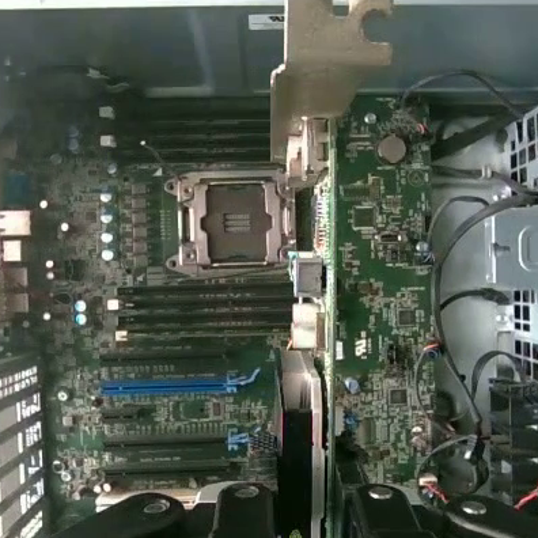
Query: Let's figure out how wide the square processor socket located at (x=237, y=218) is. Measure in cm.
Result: The square processor socket located at (x=237, y=218) measures 8.2 cm across.
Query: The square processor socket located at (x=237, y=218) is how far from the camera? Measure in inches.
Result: The square processor socket located at (x=237, y=218) is at a depth of 15.2 in.
